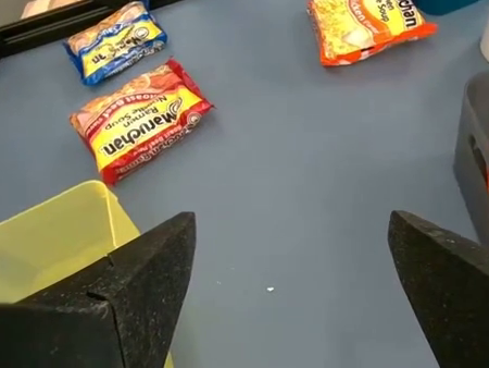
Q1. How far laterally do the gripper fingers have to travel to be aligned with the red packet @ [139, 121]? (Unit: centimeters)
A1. Left: 13.9 centimeters.

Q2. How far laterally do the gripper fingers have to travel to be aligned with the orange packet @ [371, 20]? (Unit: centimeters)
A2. Right: 10.0 centimeters.

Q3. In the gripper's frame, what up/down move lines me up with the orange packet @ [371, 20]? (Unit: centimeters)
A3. Up: 7.4 centimeters.

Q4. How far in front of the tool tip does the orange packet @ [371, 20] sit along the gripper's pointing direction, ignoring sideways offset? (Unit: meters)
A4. 0.323 meters.

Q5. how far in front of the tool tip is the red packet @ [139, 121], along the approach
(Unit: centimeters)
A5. 25.2 centimeters.

